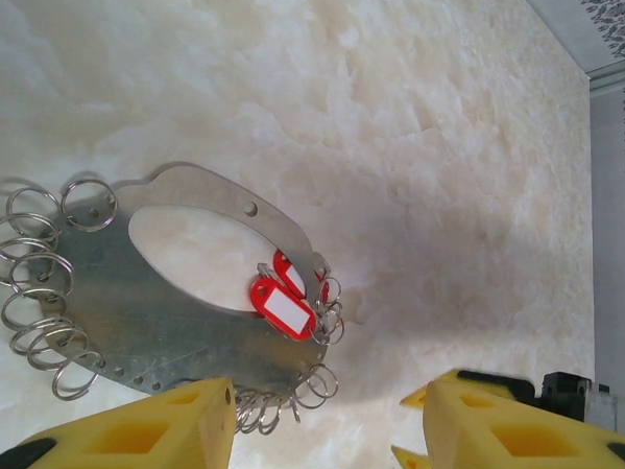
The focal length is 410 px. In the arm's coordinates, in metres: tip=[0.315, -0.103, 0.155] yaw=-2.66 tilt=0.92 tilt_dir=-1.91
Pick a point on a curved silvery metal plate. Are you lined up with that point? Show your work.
Curved silvery metal plate: at (161, 337)
Spot straight below the gripper: (126, 346)
Error right in the picture ~ 0.017 m
Error up in the picture ~ 0.004 m
Picture right, in the arm's axes = (cos(yaw), sin(yaw)) = (cos(-2.66), sin(-2.66)) = (-0.886, -0.463)
Picture up, in the arm's axes = (-sin(yaw), cos(yaw)) = (0.463, -0.886)
Move = error right * picture right + error up * picture up = 0.017 * (-0.886, -0.463) + 0.004 * (0.463, -0.886) = (-0.013, -0.011) m
Goal = tip + move = (0.315, -0.103) + (-0.013, -0.011) = (0.302, -0.114) m
Distance to move = sqrt((-0.013)**2 + (-0.011)**2) = 0.017 m
Lined up (within 0.02 m)? 0.017 < 0.02, so yes
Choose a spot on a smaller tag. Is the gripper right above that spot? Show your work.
Smaller tag: at (293, 319)
Spot straight below the gripper: (126, 346)
Error right in the picture ~ 0.095 m
Error up in the picture ~ 0.011 m
Picture right, in the arm's axes = (cos(yaw), sin(yaw)) = (cos(-2.66), sin(-2.66)) = (-0.886, -0.463)
Picture up, in the arm's axes = (-sin(yaw), cos(yaw)) = (0.463, -0.886)
Move = error right * picture right + error up * picture up = 0.095 * (-0.886, -0.463) + 0.011 * (0.463, -0.886) = (-0.079, -0.054) m
Goal = tip + move = (0.315, -0.103) + (-0.079, -0.054) = (0.236, -0.157) m
Distance to move = sqrt((-0.079)**2 + (-0.054)**2) = 0.096 m
Lined up (within 0.02 m)? 0.096 >= 0.02, so no
